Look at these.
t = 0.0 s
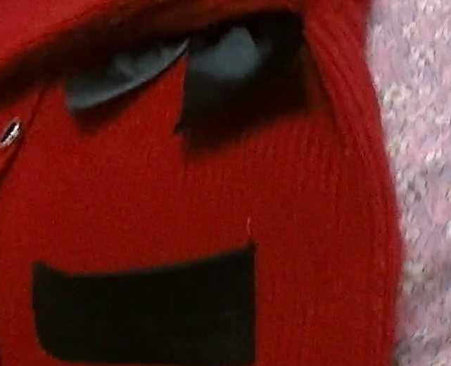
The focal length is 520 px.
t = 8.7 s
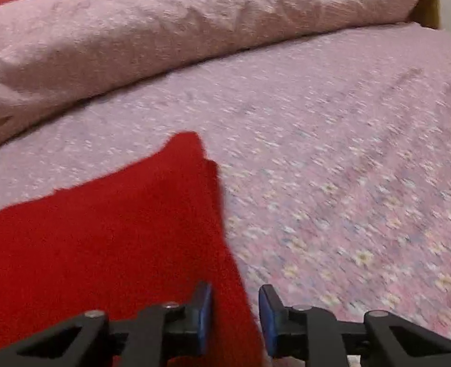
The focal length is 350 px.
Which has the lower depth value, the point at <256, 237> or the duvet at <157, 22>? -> point at <256, 237>
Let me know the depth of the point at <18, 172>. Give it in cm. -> 42.2
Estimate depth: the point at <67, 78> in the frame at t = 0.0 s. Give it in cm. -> 30.0
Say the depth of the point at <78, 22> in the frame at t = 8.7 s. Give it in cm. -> 53.0
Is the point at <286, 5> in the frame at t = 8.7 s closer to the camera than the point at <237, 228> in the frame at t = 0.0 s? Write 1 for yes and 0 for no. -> 0
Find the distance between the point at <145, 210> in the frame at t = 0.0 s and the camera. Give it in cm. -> 22.7
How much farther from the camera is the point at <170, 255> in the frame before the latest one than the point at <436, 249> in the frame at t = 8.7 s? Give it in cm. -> 4.2
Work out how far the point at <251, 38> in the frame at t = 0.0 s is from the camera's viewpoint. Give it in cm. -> 24.2
